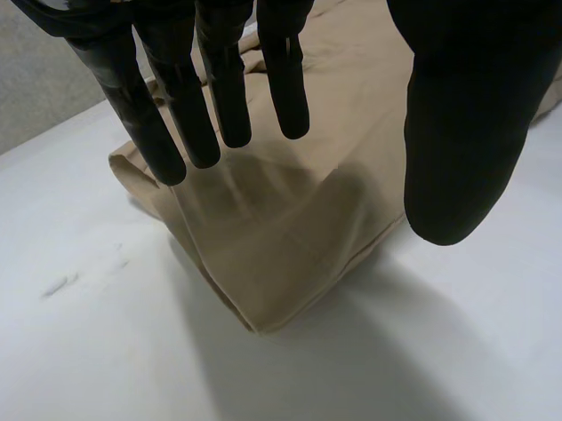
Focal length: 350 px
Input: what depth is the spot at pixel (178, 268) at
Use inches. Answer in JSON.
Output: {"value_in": 8.5}
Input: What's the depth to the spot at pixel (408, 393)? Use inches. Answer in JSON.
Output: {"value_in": 5.6}
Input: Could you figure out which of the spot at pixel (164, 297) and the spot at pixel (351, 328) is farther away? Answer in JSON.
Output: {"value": "spot at pixel (164, 297)"}
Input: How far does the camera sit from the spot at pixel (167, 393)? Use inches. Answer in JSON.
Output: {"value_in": 6.5}
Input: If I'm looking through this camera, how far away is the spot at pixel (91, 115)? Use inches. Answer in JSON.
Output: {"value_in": 24.5}
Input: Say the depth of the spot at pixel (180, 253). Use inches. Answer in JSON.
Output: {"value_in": 8.9}
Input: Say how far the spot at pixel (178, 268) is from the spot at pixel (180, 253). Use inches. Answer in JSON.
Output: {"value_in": 0.5}
